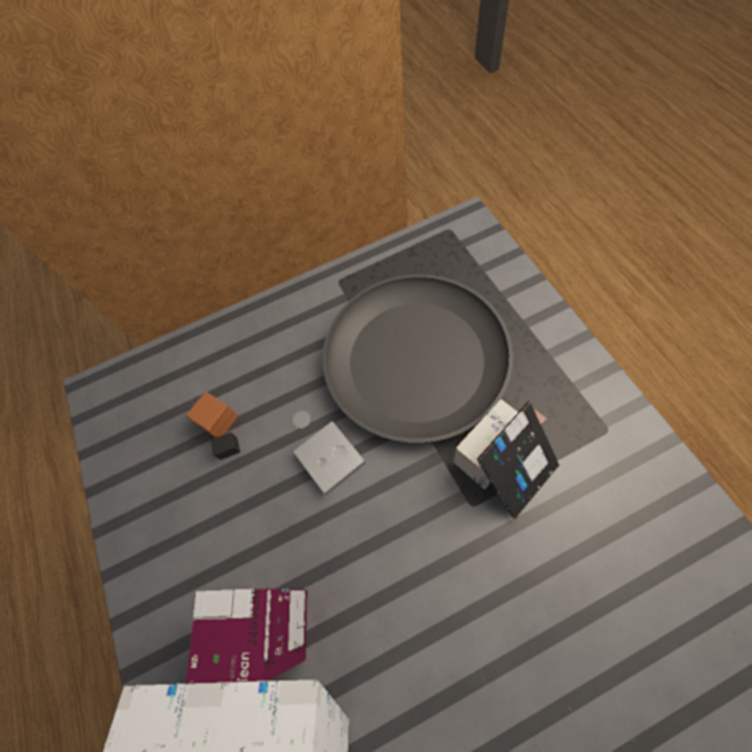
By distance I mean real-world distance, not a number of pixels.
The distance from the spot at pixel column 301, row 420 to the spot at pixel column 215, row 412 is 4.4 inches.
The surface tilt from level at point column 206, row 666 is 0 degrees.
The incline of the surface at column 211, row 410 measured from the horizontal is 1 degree.
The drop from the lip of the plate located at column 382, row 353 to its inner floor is 1.0 inches.
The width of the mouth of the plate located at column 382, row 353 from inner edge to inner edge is 9.7 inches.
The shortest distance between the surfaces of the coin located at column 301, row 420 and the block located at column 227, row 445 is 3.0 inches.
